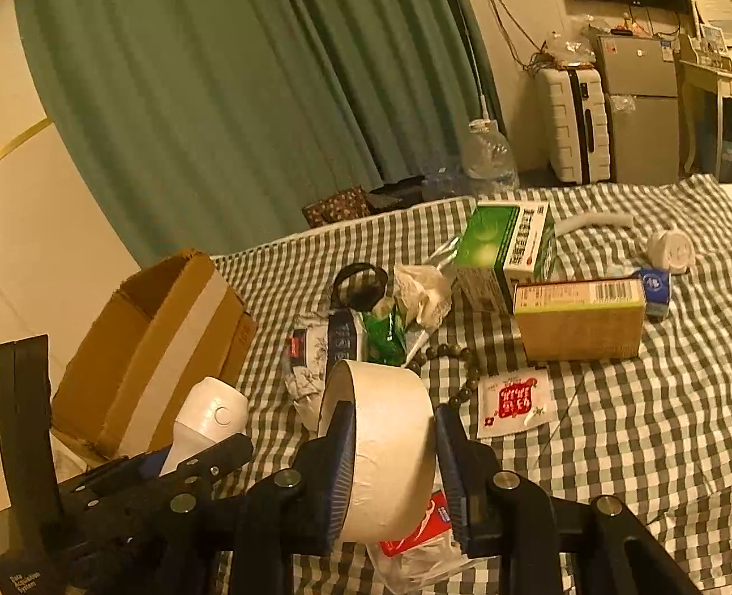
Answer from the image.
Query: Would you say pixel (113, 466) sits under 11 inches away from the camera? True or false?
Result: true
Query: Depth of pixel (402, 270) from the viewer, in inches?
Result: 13.8 inches
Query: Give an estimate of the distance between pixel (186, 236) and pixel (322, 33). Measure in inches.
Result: 59.3 inches
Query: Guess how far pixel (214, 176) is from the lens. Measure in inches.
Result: 42.4 inches
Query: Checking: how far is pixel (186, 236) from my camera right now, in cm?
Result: 97.7 centimeters
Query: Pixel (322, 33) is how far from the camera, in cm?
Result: 159.3 centimeters
